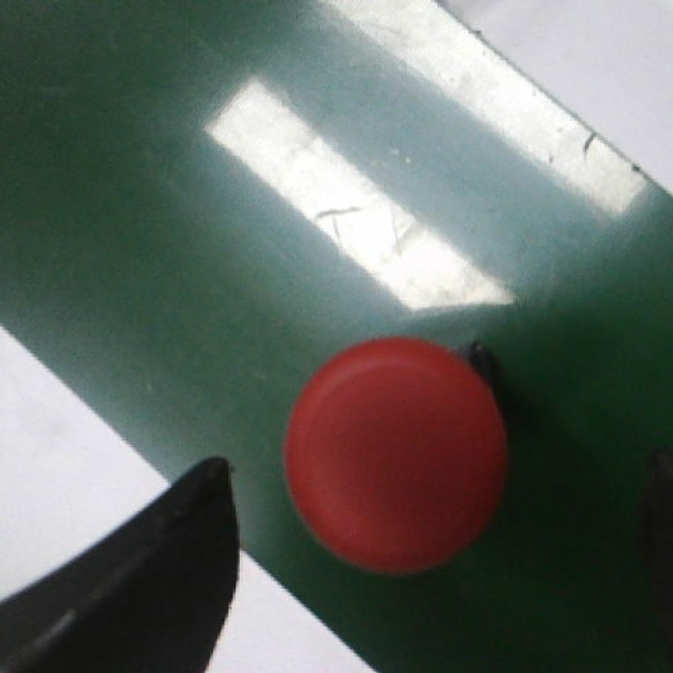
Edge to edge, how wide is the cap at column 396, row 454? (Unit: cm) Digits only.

3.7

